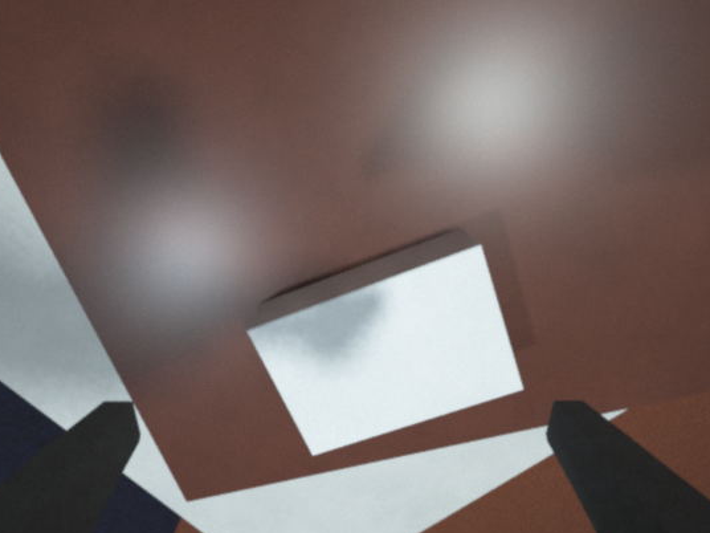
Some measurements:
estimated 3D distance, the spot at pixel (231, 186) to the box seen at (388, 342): 12.0 centimetres
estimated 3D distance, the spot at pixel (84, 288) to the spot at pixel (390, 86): 20.9 centimetres
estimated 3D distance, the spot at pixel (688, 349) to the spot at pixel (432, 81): 22.7 centimetres
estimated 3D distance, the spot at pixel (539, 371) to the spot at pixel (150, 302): 24.6 centimetres
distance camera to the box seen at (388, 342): 22.5 centimetres
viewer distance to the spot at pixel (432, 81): 22.1 centimetres
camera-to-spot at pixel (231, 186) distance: 23.4 centimetres
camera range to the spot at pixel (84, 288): 25.0 centimetres
